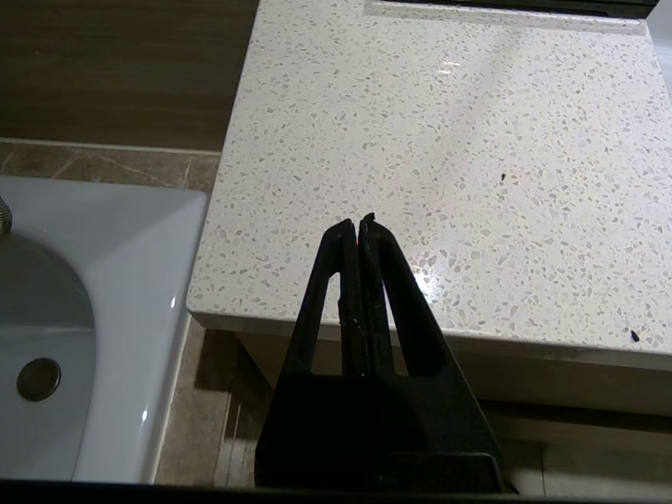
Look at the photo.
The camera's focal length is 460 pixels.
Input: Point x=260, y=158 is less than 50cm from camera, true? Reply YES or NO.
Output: YES.
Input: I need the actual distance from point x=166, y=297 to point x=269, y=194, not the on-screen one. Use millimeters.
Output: 263
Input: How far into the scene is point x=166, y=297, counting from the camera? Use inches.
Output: 19.7
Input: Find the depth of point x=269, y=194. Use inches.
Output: 11.8
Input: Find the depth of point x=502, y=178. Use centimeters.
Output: 31.0
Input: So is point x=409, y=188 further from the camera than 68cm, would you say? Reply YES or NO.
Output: NO.
